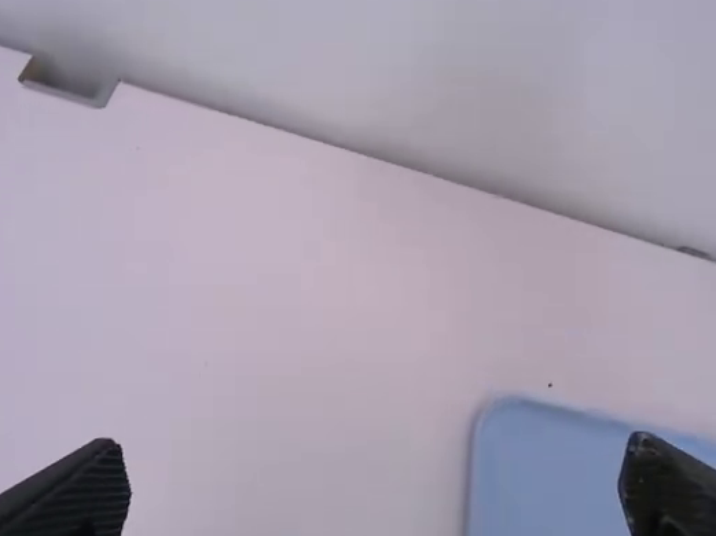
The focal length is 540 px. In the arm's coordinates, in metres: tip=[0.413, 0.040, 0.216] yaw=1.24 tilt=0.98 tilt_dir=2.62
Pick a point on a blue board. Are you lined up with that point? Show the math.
Blue board: at (586, 510)
Going straight down, the gripper lands at: (259, 532)
Gap right in the picture: about 0.218 m
Gap up in the picture: about 0.014 m
Picture right, in the arm's axes = (cos(yaw), sin(yaw)) = (cos(1.24), sin(1.24)) = (0.325, 0.946)
Picture up, in the arm's axes = (-sin(yaw), cos(yaw)) = (-0.946, 0.325)
Move = gap right * picture right + gap up * picture up = 0.218 * (0.325, 0.946) + 0.014 * (-0.946, 0.325) = (0.058, 0.211) m
Target = tip + move = (0.413, 0.040) + (0.058, 0.211) = (0.471, 0.251) m
Distance to move = sqrt(0.058^2 + 0.211^2) = 0.219 m
Lined up (within 0.02 m)? 0.219 >= 0.02, so no
